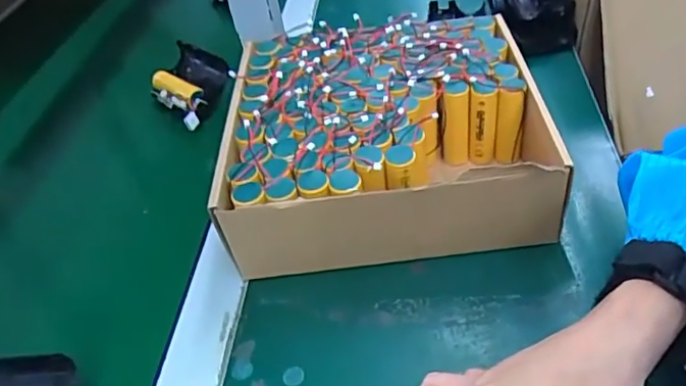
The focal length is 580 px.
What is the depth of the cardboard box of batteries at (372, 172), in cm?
47.8
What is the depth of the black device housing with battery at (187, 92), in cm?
58.7
